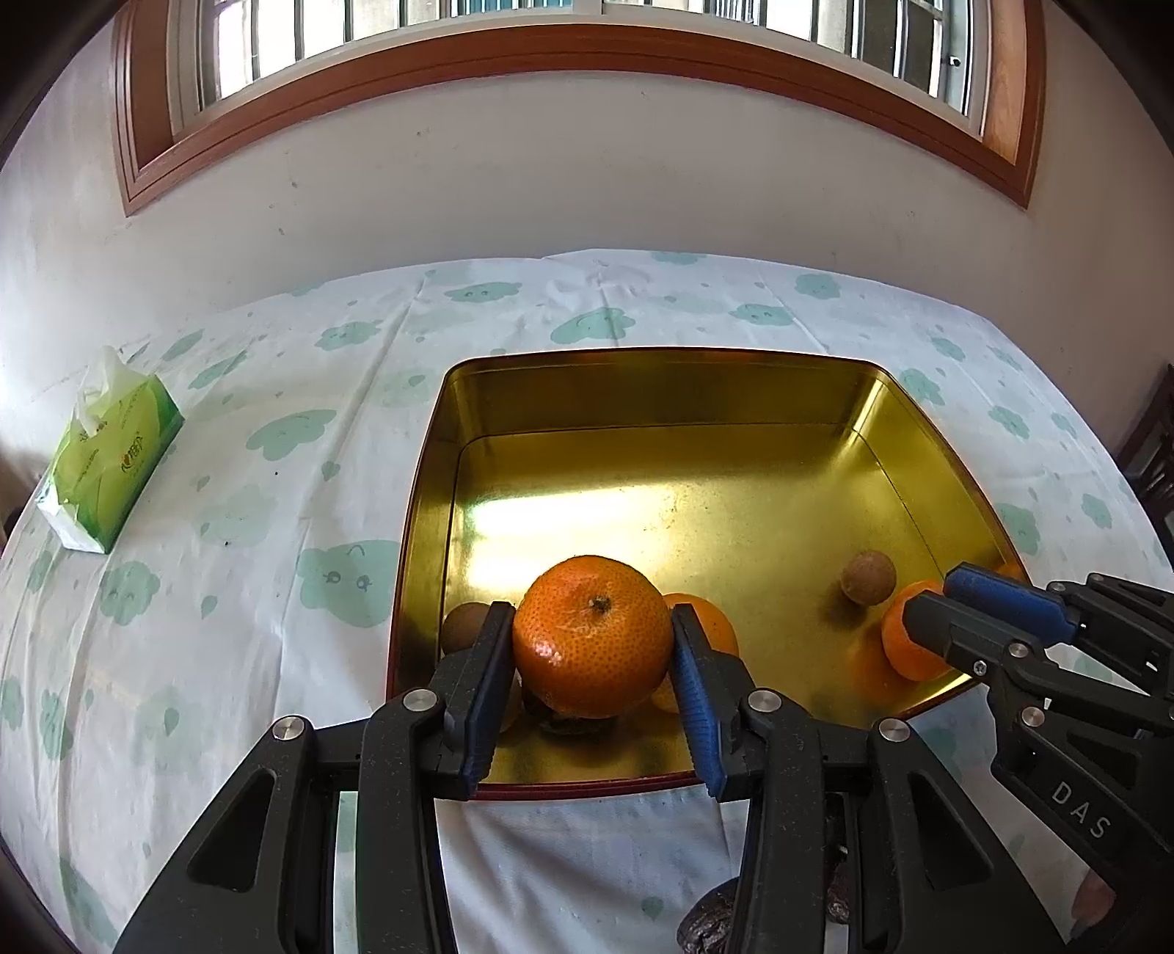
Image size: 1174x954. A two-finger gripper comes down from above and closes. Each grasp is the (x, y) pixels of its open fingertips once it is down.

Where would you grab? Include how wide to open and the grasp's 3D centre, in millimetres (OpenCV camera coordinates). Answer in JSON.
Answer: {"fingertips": [[583, 752], [590, 837]], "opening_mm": 27, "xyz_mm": [-1, 85, 109]}

